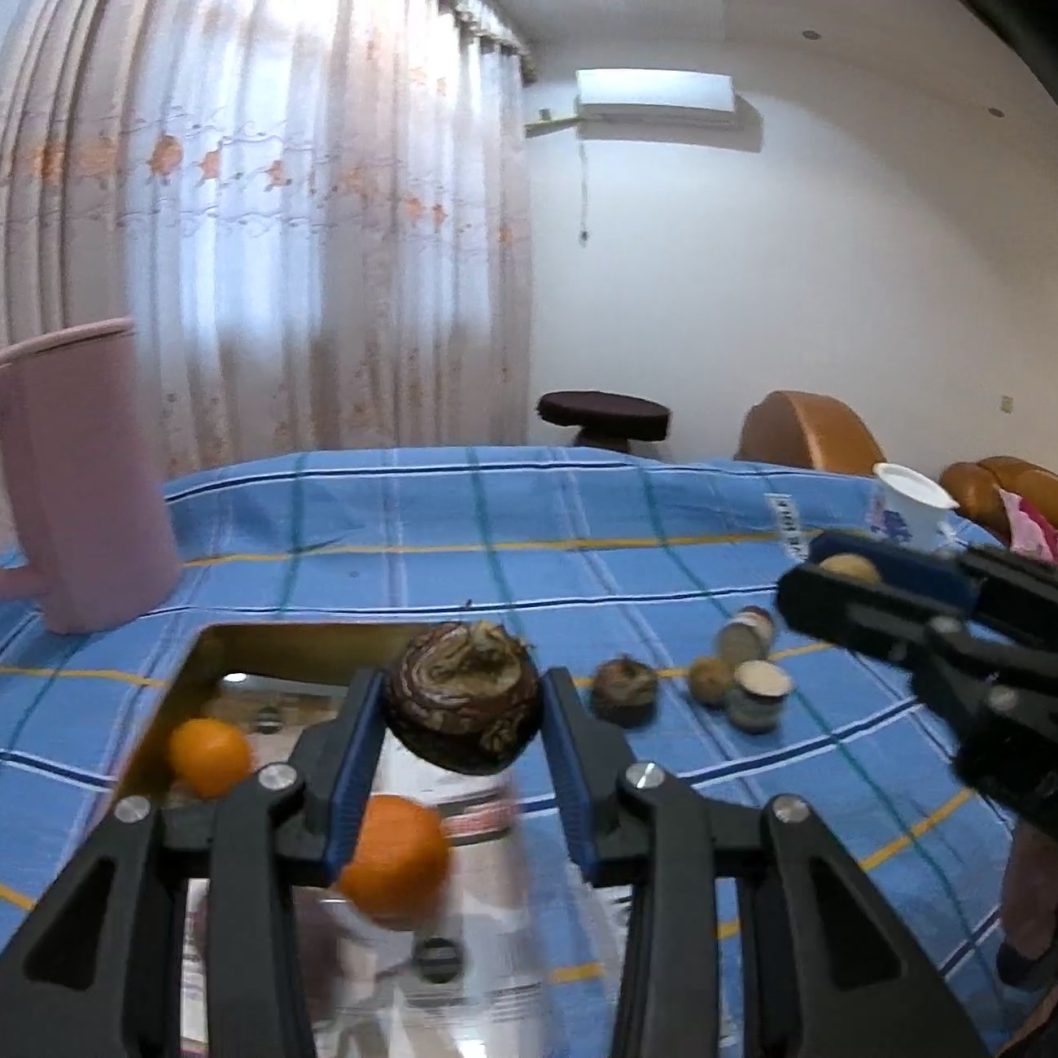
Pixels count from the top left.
Q1. If this image were displayed normally, would the pink jug show up on the left or right half?
A1. left

Q2. A rope from the camera is just long enough to reach the pink jug. Would it reach the dark purple fruit at column 465, row 703 too?
A2. yes

Q3. Imagine walking toward the camera from a point far beyond both objects along its line of sight. Which would you reach first, the dark purple fruit at column 465, row 703 or the pink jug?
A3. the pink jug

Q4. After a horizontal flip of the image, would the dark purple fruit at column 465, row 703 sit on the left side of the pink jug?
A4. yes

